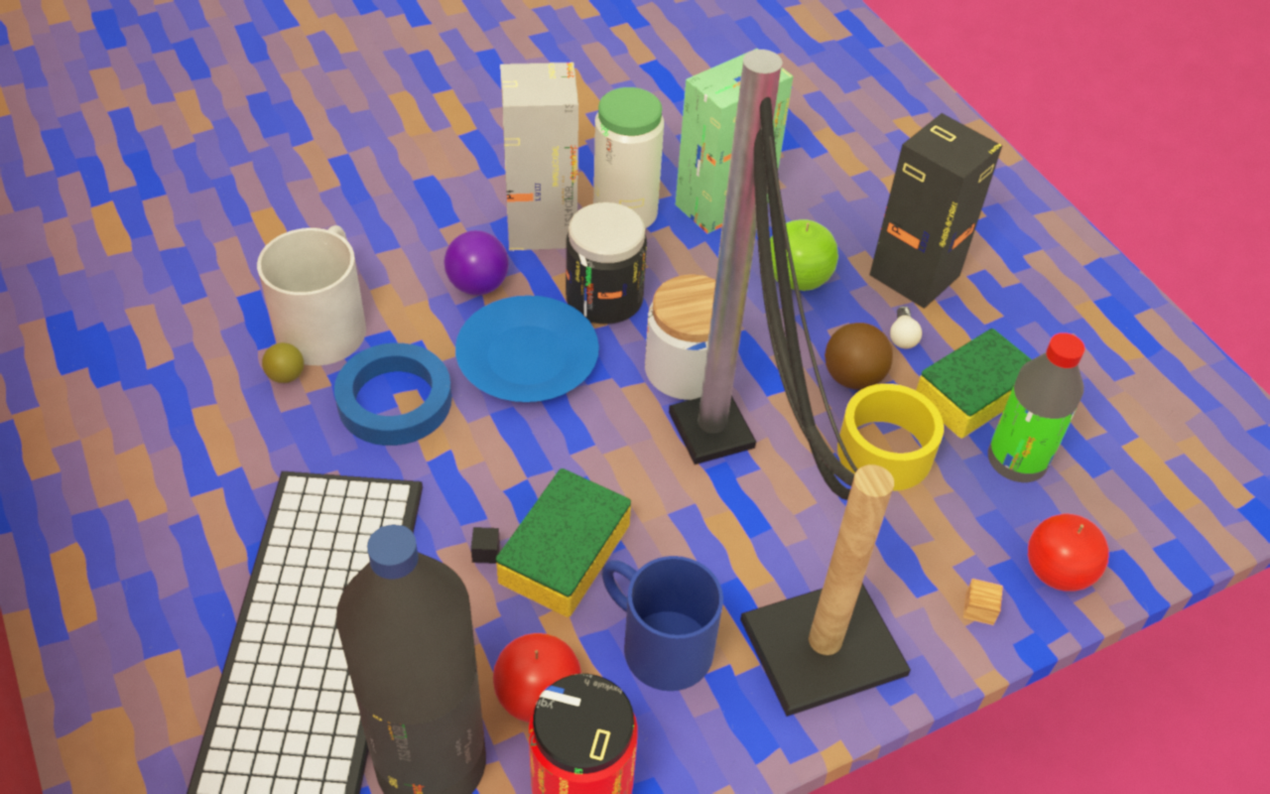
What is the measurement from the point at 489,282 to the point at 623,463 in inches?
9.69

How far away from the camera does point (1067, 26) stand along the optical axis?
296.4 centimetres

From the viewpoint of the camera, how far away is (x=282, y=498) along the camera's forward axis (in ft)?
3.868

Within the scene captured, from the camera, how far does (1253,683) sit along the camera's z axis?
1.911 m

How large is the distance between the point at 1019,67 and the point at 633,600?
2153 millimetres

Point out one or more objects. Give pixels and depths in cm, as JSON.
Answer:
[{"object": "mug", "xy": [668, 609], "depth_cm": 113.3}]

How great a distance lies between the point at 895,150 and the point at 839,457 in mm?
476

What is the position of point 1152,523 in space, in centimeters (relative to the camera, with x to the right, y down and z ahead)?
(48.3, 11.8, 122.2)

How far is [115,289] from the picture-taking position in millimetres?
1359

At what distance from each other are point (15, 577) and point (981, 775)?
1267 mm

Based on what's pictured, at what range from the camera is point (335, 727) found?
41.11 inches

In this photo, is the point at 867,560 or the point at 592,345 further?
the point at 592,345

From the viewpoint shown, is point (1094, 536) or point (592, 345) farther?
point (592, 345)

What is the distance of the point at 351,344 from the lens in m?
1.307

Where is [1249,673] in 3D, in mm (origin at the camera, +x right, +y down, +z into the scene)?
(901, 405, 1921)

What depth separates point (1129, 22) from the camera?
9.791 feet

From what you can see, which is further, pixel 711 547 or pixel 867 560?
pixel 711 547

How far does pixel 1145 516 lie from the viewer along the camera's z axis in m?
1.227
